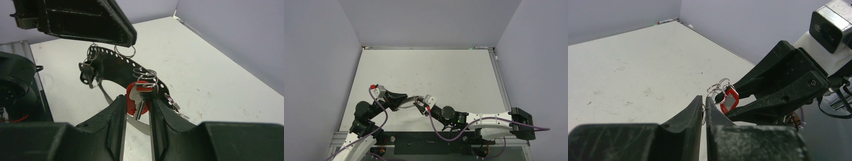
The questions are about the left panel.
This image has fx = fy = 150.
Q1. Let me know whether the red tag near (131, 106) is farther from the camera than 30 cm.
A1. No.

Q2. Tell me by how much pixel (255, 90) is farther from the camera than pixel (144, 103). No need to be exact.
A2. 39 cm.

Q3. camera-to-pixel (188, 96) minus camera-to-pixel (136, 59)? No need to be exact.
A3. Something like -8 cm.

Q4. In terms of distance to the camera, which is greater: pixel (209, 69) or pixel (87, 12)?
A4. Pixel (209, 69) is further away.

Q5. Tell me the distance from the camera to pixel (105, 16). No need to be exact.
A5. 13 cm from the camera.

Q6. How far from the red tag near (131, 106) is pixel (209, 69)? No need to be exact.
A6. Looks like 52 cm.

